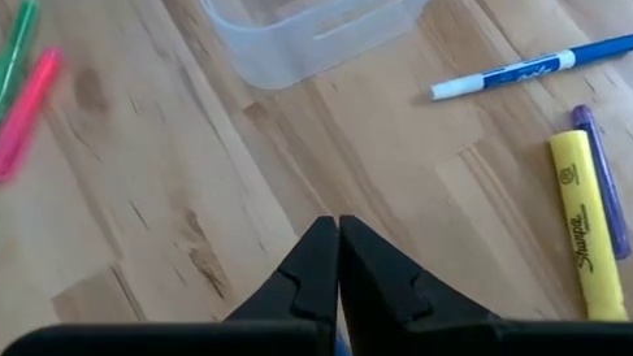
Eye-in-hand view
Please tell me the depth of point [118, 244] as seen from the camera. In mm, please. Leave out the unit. 230
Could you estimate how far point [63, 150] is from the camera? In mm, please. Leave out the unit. 240
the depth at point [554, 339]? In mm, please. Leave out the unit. 36
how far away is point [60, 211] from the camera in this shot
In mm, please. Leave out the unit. 232
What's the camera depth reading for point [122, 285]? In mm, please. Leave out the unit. 226
